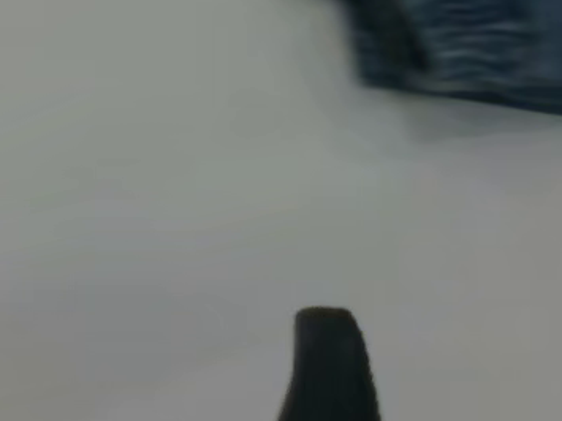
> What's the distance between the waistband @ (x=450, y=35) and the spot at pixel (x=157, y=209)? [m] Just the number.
0.163
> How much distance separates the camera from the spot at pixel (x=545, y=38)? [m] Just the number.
0.465
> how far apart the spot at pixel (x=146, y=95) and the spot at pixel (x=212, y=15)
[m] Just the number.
0.063
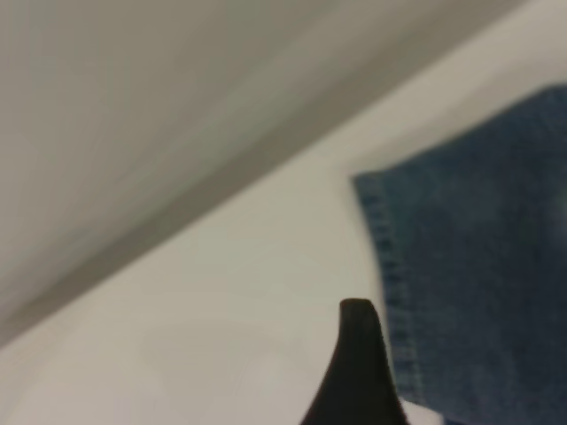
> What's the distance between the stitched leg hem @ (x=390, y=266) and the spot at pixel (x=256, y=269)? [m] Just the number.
0.104
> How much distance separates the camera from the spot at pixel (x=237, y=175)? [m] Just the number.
0.427
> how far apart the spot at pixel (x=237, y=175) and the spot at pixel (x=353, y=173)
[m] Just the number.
0.095
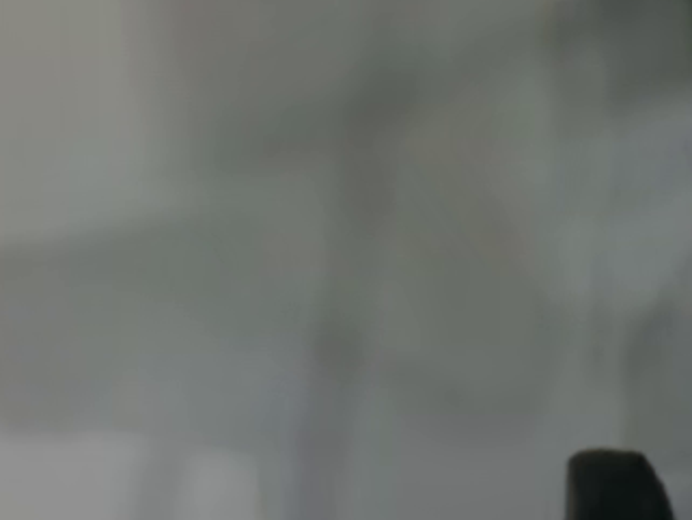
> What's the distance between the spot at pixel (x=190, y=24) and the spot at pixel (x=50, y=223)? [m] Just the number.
0.024
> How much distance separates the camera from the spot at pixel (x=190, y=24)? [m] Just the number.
0.114
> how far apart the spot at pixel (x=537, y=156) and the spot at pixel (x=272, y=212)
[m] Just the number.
0.025
